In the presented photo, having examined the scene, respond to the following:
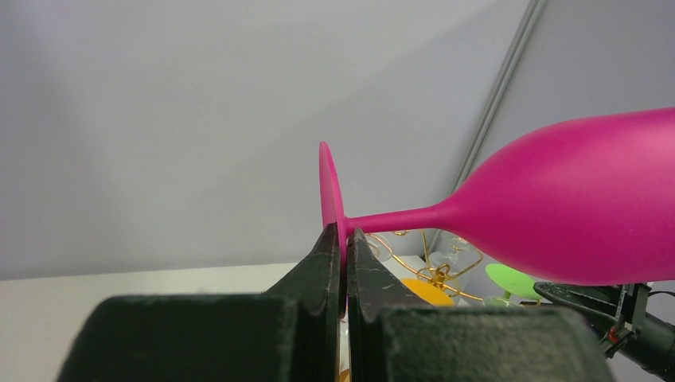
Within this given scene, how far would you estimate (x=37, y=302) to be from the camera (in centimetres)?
60.8

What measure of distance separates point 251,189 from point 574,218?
730 millimetres

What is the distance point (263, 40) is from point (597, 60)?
30.31 inches

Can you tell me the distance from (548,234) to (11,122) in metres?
0.746

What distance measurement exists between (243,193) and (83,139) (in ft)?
1.030

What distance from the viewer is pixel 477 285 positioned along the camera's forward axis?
1.046 meters

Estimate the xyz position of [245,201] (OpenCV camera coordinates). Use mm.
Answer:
(-228, 25, 804)

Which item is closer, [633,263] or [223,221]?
[633,263]

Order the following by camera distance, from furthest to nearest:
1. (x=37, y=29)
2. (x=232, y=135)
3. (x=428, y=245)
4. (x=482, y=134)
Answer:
(x=428, y=245) > (x=482, y=134) > (x=232, y=135) > (x=37, y=29)

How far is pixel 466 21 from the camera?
2.811 feet

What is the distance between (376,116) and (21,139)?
0.691 m

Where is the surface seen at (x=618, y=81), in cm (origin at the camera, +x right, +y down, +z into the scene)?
(62.2, -24.8, 76.9)

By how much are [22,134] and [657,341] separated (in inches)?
36.10

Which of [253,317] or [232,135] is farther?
[232,135]

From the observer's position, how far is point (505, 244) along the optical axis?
0.473 feet

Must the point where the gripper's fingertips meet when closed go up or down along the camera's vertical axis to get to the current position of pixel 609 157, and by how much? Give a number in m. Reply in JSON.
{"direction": "up", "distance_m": 0.032}

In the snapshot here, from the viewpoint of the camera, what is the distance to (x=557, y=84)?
2.877ft

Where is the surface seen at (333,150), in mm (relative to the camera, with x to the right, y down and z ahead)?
(-23, -101, 851)

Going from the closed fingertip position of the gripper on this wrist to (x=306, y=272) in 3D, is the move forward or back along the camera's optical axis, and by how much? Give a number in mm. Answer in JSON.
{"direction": "back", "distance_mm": 56}

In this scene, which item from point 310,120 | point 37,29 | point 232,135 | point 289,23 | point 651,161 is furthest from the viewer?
point 310,120

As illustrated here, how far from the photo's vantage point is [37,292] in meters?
0.626

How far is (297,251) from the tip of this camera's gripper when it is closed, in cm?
82.1

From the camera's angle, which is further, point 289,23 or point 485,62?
point 485,62

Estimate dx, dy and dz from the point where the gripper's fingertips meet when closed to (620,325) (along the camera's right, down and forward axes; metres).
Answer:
(0.293, 0.123, 0.210)

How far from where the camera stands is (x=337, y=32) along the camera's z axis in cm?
72.1

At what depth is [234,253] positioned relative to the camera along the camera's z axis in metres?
0.854

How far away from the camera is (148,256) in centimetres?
75.2
